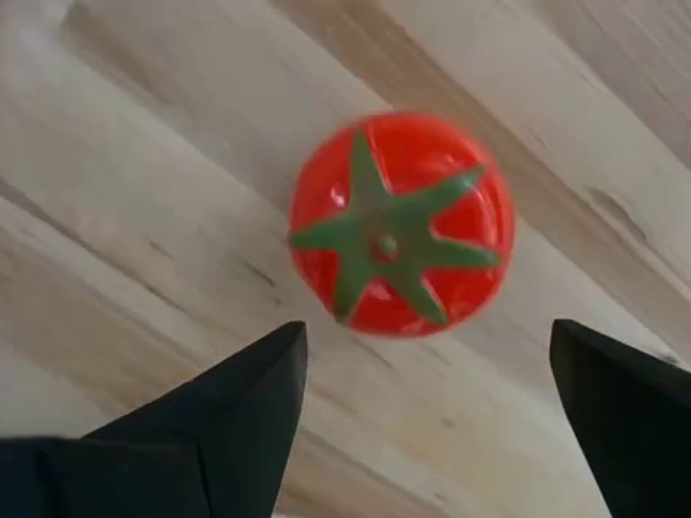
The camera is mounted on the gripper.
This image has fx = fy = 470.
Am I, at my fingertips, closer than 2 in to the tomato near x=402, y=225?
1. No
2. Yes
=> 2. Yes
